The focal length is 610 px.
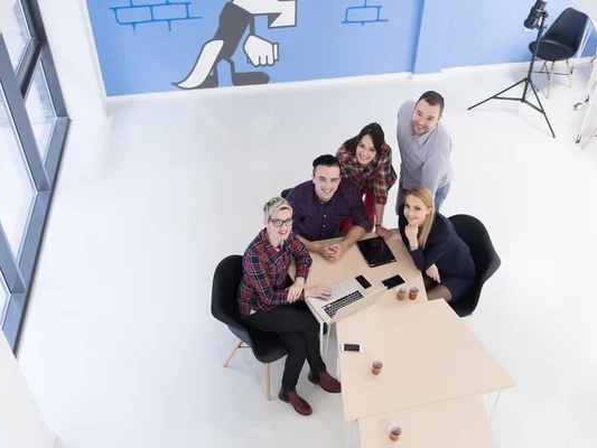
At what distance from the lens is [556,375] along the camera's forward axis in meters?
4.41

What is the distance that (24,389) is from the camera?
11.4ft

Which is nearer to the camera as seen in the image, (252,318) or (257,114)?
(252,318)

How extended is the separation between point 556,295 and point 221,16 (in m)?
4.57

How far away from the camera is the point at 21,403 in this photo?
3413mm

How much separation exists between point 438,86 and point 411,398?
17.0 feet

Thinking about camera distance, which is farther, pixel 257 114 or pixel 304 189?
pixel 257 114

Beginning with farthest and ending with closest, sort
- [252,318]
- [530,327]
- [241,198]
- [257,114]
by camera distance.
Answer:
1. [257,114]
2. [241,198]
3. [530,327]
4. [252,318]

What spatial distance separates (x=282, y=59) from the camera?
7.37 m

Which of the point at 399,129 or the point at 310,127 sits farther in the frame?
the point at 310,127

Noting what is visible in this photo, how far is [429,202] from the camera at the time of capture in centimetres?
395

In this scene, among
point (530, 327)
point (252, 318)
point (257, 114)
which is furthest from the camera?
point (257, 114)

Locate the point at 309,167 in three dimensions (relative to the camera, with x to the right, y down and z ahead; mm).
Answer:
(115, -584, 6323)

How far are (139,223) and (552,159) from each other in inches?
168

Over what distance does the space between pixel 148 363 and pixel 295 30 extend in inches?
173

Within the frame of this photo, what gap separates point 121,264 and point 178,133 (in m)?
2.10

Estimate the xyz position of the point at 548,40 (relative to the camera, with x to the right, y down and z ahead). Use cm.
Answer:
(298, -219, 735)

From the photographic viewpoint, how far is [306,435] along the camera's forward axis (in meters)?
4.04

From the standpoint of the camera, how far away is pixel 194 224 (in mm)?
5640

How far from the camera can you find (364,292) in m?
3.88

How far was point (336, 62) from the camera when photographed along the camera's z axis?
7.53 m

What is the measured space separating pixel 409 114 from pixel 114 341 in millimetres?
2776

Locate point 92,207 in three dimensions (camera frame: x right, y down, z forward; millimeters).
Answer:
(-1971, -155, 5825)
